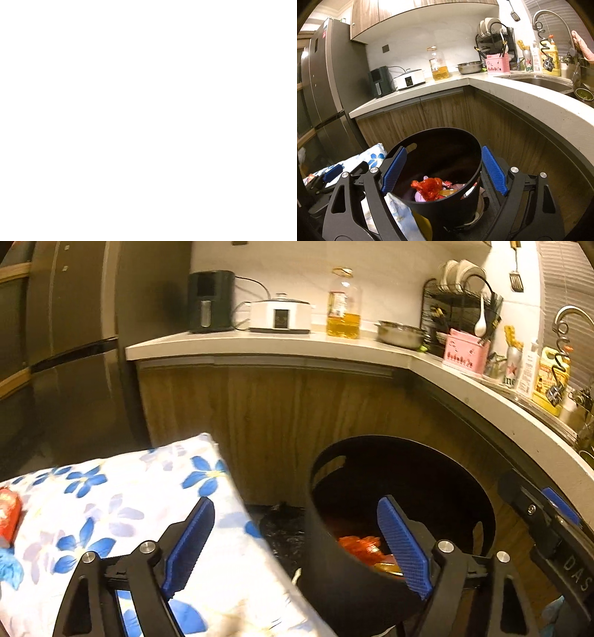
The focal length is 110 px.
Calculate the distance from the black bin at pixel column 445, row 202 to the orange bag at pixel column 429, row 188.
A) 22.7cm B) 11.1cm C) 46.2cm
B

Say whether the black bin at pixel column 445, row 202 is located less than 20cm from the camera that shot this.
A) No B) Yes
B

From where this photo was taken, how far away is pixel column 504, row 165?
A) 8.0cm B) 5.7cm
A

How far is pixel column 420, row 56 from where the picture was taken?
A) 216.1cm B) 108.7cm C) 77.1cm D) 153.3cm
B

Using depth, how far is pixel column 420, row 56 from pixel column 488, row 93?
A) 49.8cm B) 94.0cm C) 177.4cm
B

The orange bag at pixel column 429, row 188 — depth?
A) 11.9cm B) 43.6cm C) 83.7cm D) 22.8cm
D

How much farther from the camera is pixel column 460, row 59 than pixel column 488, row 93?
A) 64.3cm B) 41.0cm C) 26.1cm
A

